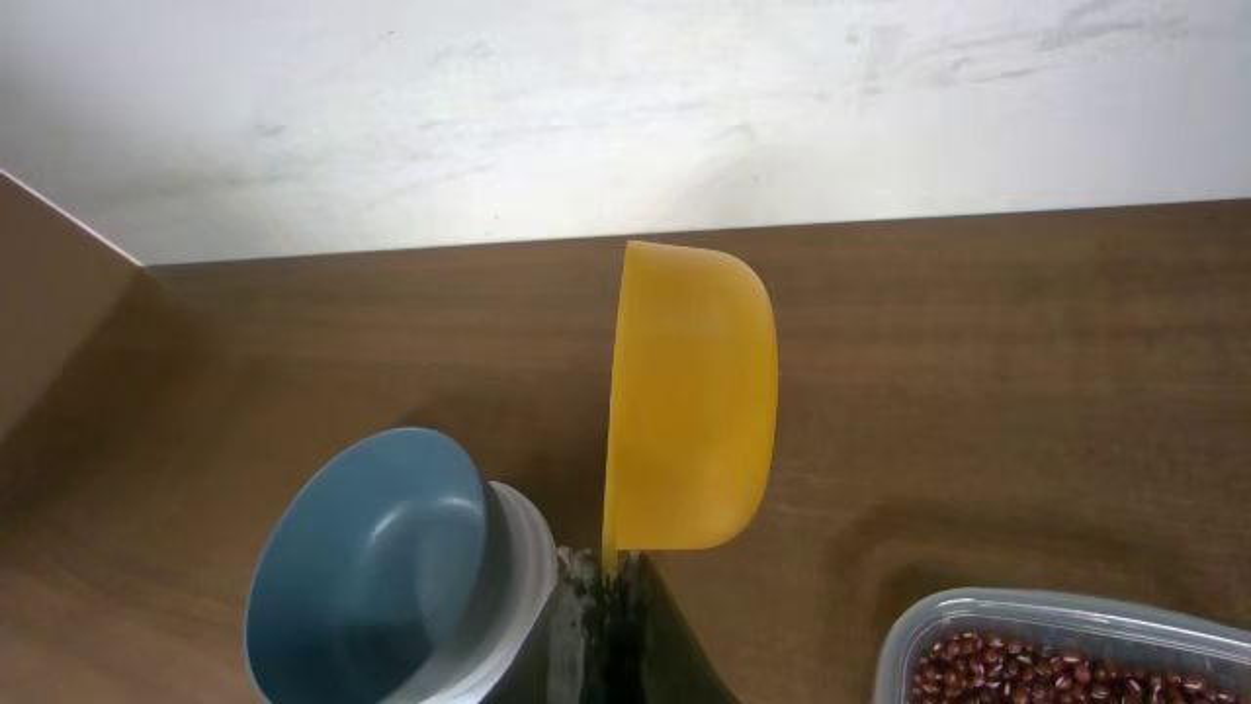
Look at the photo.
the yellow scoop width - 2.7 cm
the blue bowl depth value - 43.4 cm
the yellow scoop overall length - 5.0 cm
